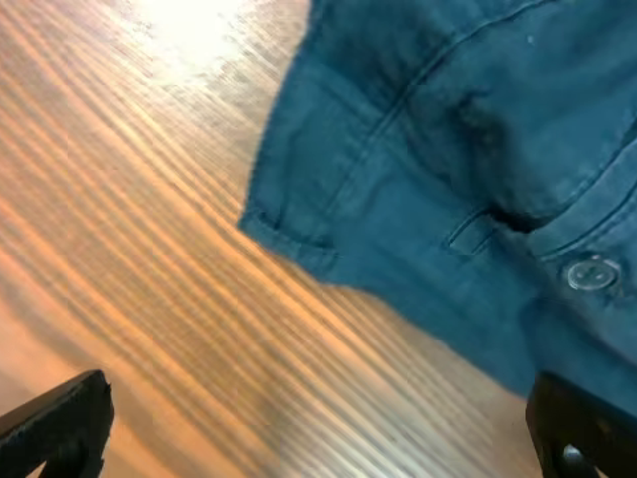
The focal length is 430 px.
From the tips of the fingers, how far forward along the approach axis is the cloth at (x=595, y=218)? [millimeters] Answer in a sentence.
The axial distance from the jaws to the cloth at (x=595, y=218) is 70 mm.
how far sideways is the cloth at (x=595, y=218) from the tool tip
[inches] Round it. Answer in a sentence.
The lateral move that lines the hand up with the cloth at (x=595, y=218) is 4 in to the right.
